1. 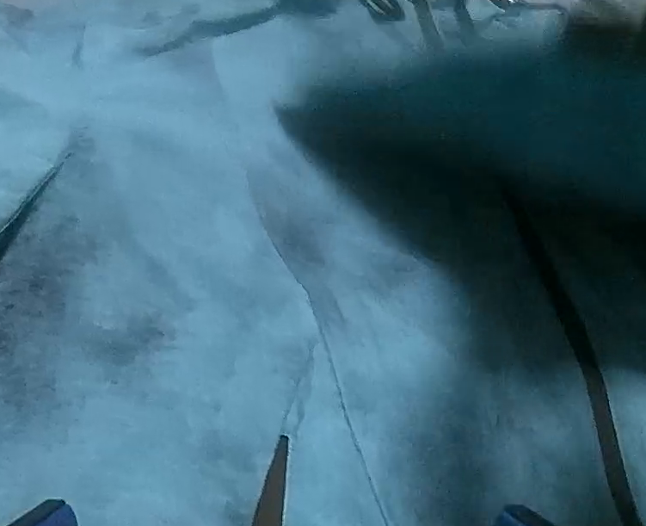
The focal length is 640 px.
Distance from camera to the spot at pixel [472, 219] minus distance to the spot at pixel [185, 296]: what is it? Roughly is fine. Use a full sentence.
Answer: How much farther the spot at pixel [472, 219] is than the spot at pixel [185, 296] from the camera: 10 centimetres.
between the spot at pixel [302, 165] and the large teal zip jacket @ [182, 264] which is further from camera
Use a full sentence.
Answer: Given the spot at pixel [302, 165] and the large teal zip jacket @ [182, 264], the farther one from the lens is the spot at pixel [302, 165].
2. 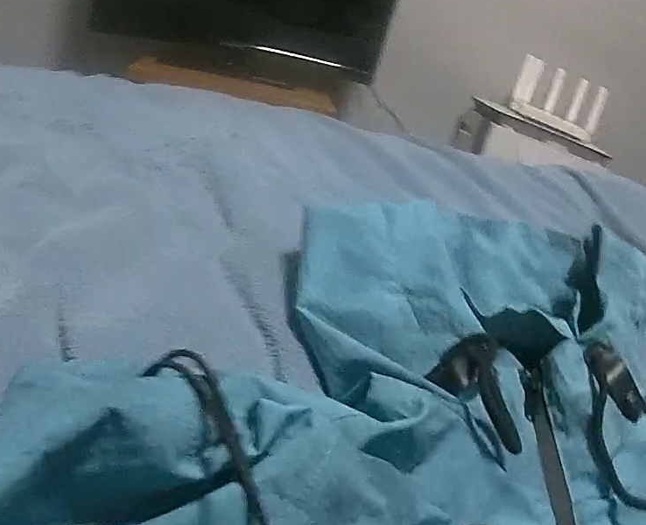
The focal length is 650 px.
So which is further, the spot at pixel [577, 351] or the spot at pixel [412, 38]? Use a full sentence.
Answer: Depth comparison of the spot at pixel [577, 351] and the spot at pixel [412, 38]: the farther is the spot at pixel [412, 38].
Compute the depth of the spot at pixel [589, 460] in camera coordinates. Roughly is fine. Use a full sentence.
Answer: From the lens, the spot at pixel [589, 460] is about 39 centimetres away.
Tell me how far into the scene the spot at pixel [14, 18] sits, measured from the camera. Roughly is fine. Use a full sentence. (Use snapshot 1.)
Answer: The spot at pixel [14, 18] sits 40 centimetres from the camera.
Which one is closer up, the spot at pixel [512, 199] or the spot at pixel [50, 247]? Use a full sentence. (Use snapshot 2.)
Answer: Looking at the spot at pixel [512, 199] and the spot at pixel [50, 247], the camera sits closer to the spot at pixel [50, 247].
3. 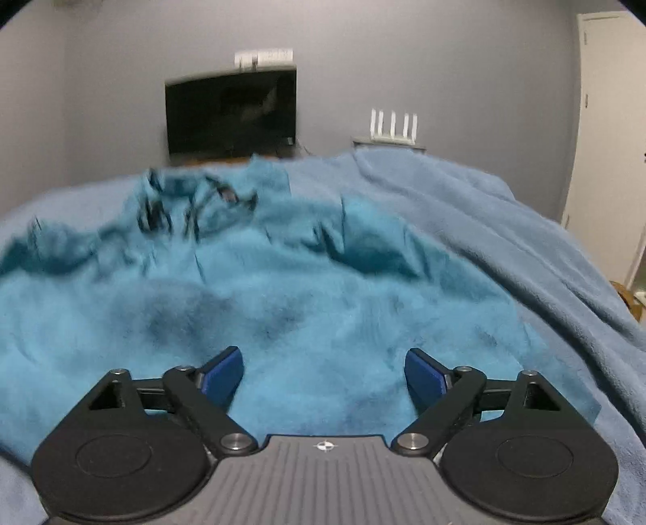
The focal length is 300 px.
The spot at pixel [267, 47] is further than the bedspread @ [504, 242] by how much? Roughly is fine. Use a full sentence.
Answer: From the camera, the spot at pixel [267, 47] is more distant than the bedspread @ [504, 242] by 115 centimetres.
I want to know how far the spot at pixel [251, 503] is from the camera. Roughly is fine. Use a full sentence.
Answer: From the lens, the spot at pixel [251, 503] is about 4 centimetres away.
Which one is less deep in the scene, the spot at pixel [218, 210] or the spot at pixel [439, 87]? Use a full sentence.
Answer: For the spot at pixel [218, 210] versus the spot at pixel [439, 87], closer to the camera is the spot at pixel [218, 210].
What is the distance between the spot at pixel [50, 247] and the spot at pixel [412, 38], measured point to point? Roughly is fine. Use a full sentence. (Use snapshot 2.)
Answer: From the spot at pixel [50, 247] to the spot at pixel [412, 38] it is 173 centimetres.
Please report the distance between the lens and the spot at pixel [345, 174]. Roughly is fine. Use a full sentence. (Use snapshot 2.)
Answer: In camera coordinates, the spot at pixel [345, 174] has a depth of 78 centimetres.
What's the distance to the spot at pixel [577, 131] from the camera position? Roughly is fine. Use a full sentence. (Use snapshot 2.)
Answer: From the lens, the spot at pixel [577, 131] is about 200 centimetres away.
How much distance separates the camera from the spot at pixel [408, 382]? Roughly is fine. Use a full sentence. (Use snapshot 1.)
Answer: Judging by eye, the spot at pixel [408, 382] is 28 centimetres from the camera.
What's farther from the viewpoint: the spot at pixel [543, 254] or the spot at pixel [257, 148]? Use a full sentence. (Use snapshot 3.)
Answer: Comparing the spot at pixel [257, 148] and the spot at pixel [543, 254], the more distant object is the spot at pixel [257, 148].
